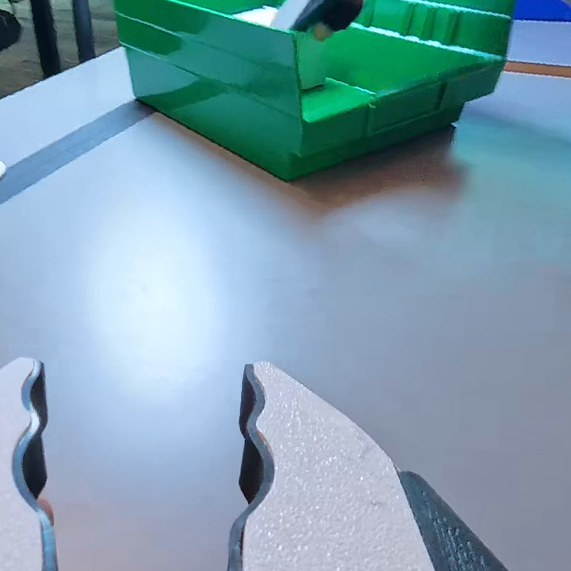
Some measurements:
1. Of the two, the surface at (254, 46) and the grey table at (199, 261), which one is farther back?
The surface at (254, 46)
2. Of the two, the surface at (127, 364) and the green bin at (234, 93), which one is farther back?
The green bin at (234, 93)
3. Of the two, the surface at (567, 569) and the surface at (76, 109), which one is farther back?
The surface at (76, 109)
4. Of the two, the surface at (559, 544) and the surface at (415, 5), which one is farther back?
The surface at (415, 5)
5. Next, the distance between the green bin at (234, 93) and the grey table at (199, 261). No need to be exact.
17 cm
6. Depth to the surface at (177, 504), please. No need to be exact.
21 cm
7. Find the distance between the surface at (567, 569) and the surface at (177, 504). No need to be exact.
15 cm
